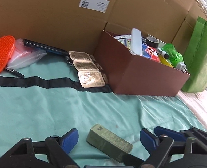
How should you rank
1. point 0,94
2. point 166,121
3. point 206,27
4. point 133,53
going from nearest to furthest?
point 0,94, point 133,53, point 166,121, point 206,27

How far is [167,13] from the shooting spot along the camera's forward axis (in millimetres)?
394

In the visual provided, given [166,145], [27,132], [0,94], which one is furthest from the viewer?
[0,94]

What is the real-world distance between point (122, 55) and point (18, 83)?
0.22 m

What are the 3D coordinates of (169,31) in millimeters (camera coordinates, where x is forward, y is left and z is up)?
(456, -268, 227)

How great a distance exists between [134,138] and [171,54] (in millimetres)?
268

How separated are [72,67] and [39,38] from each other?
13.1cm

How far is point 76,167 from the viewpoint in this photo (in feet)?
0.18

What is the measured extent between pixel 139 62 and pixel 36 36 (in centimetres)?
27.5

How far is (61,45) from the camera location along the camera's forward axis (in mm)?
354

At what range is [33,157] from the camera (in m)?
0.06

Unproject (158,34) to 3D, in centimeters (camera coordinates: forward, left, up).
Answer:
(44.9, -21.1, 20.0)

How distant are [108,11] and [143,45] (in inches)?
5.77

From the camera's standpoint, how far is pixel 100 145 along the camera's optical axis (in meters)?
0.15

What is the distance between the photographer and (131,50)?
0.25m

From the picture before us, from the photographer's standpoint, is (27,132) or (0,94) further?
(0,94)

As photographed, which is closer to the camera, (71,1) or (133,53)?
(133,53)

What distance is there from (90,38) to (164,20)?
0.946 ft

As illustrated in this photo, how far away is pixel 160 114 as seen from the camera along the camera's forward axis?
0.29m

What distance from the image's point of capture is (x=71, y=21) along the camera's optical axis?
32.0cm

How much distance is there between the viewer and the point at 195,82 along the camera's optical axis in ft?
1.50

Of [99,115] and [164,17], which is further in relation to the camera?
[164,17]

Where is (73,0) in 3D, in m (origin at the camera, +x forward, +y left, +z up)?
(0.283, 0.078, 0.220)
